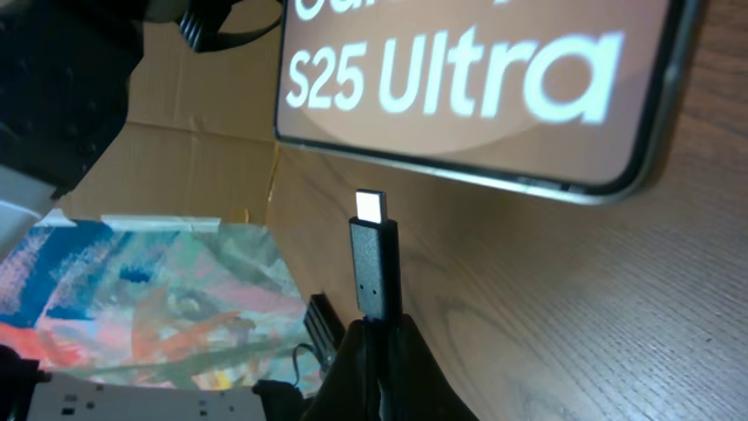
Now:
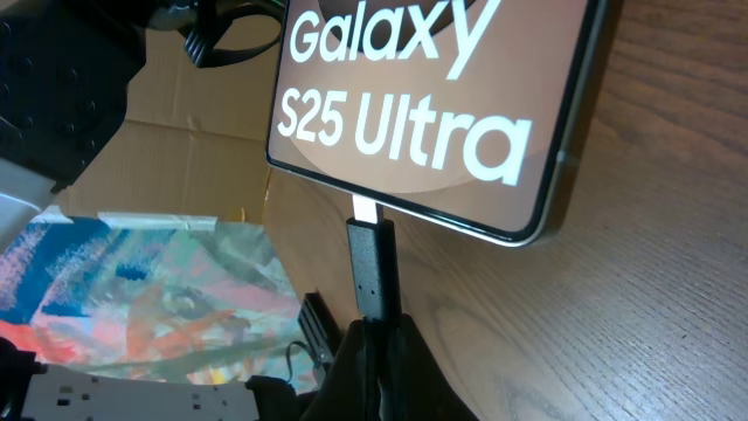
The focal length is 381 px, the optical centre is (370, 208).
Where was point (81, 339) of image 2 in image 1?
[86, 342]
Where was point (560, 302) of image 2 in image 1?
[575, 303]
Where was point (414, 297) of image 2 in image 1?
[422, 299]
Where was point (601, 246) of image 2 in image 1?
[618, 246]
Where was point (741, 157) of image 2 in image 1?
out of view
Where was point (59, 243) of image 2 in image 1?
[62, 247]
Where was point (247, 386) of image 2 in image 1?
[254, 391]
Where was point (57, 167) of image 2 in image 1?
[58, 173]
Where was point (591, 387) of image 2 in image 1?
[610, 392]
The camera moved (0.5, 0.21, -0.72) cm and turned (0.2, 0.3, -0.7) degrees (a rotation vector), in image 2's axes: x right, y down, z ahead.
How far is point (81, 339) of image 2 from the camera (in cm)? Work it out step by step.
In image 1: (86, 342)
Lens distortion: small
With the camera's turn undone = (86, 342) rotated by (-0.2, -0.3, 0.7) degrees = (81, 341)
Disparity in y = 341 - 339 = 2 px, too small to triangulate
Depth ~ 87.9 cm
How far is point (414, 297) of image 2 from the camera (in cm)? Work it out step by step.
In image 1: (422, 299)
Lens distortion: small
With the camera's turn undone = (422, 299) rotated by (-0.2, -0.3, 0.7) degrees = (419, 301)
Disparity in x = 419 - 414 = 5 px, too small to triangulate
Depth ~ 42.9 cm
